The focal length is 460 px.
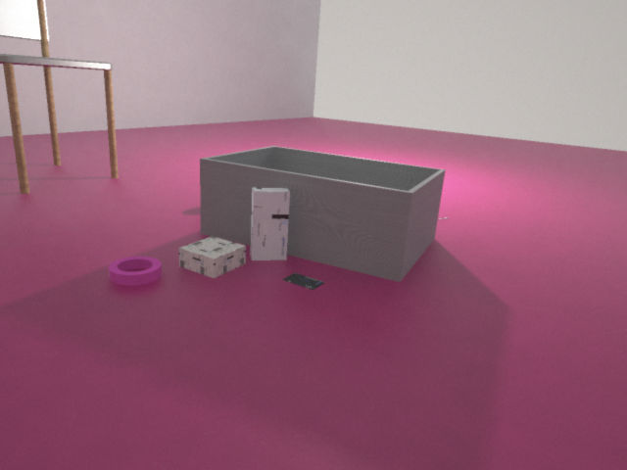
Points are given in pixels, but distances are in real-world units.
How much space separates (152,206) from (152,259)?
565mm

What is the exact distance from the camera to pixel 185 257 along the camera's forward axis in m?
1.085

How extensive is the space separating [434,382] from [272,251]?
56.6 centimetres

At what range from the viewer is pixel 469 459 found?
0.586m

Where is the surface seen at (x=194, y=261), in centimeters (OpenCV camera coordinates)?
(-27.8, 6.3, 107.4)

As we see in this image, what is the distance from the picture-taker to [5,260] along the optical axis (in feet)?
3.505

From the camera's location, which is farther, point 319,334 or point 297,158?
point 297,158

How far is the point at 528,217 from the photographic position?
5.868 ft

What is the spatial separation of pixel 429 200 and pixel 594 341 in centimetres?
51.7

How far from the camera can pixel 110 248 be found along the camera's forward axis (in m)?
1.189

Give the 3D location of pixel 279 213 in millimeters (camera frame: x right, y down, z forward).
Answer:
(-84, -53, 1149)

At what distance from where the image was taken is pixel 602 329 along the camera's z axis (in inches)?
37.34

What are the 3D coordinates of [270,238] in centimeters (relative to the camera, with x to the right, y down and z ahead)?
(-10.8, 0.9, 116.5)

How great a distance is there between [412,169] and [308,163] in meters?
0.360

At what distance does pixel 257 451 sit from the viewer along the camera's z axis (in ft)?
1.885

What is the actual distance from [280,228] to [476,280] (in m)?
0.508

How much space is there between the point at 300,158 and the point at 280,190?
1.506ft

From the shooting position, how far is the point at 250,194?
123.4cm

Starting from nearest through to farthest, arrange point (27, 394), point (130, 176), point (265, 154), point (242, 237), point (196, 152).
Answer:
point (27, 394) → point (242, 237) → point (265, 154) → point (130, 176) → point (196, 152)

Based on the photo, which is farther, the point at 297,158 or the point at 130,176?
the point at 130,176

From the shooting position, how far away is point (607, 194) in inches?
93.11

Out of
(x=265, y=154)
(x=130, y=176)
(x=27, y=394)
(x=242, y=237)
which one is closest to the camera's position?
(x=27, y=394)
